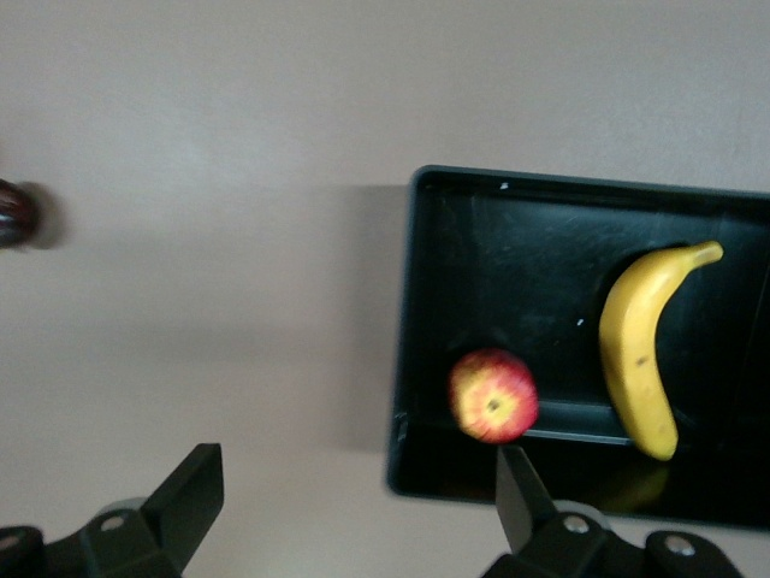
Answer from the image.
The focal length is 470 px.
Still short of the banana at x=638, y=298 after the jaws advance 510 mm straight ahead?
no
from the fingertips, is the fruit at x=493, y=394 under 300 mm away
yes
Based on the wrist camera, what up or down move of the end effector aligns it with the banana at x=638, y=298? (in mm) No need to be exact. Answer in a sentence.
Measured in the wrist cam image, the banana at x=638, y=298's vertical distance from the end effector's aim line is 41 mm up.
